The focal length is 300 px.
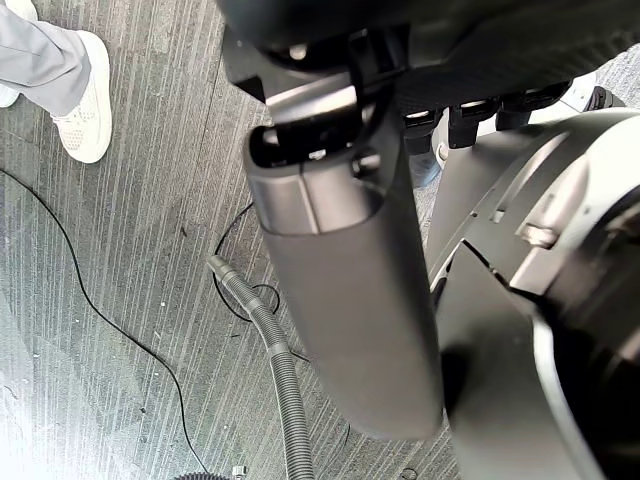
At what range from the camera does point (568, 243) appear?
0.067 m

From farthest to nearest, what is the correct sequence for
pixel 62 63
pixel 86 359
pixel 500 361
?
pixel 86 359
pixel 62 63
pixel 500 361

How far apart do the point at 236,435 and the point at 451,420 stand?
0.929 meters

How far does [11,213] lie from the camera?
79.2cm

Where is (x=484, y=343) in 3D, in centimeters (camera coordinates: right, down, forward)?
(3.8, 2.4, 7.4)

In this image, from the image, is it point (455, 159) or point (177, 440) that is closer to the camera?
point (455, 159)

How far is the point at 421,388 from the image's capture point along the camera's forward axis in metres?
0.063

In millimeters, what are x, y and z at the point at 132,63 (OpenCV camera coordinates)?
(-388, -361, 599)

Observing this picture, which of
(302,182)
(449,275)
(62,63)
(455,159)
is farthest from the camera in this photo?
(62,63)

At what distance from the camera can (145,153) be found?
2.096 ft

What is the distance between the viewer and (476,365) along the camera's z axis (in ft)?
0.243

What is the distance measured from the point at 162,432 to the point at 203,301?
1.755 feet

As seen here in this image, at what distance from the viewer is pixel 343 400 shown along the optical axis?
0.069 m

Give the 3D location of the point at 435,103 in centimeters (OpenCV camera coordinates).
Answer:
(2.4, -3.1, 6.6)

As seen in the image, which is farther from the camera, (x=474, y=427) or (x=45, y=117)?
(x=45, y=117)

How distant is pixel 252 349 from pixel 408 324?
770mm

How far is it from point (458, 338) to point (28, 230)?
110.4 cm

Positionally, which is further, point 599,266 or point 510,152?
point 510,152

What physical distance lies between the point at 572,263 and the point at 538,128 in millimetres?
53

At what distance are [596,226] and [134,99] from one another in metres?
0.768

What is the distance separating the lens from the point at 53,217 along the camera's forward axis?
75.9cm

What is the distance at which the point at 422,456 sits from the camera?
752 millimetres

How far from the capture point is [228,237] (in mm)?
677
